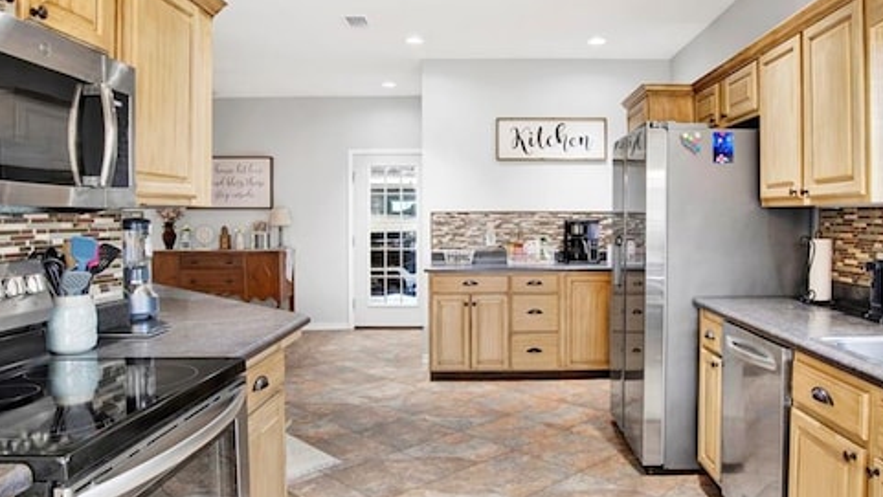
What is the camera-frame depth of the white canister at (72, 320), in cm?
175.2
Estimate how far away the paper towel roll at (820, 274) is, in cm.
285.0
